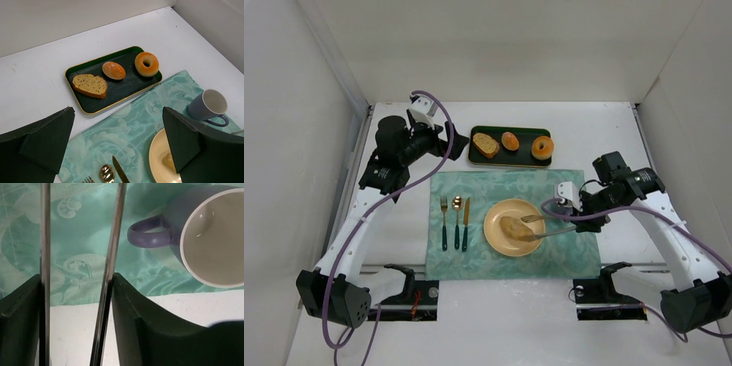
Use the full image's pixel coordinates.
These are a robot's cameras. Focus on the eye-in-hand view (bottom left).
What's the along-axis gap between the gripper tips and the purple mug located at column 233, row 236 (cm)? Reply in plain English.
Along the gripper's pointing direction, the purple mug located at column 233, row 236 lies ahead of the fingertips by 7 cm.
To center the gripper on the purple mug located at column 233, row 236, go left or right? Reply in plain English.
To bring the tool in line with the purple mug located at column 233, row 236, nudge it right.
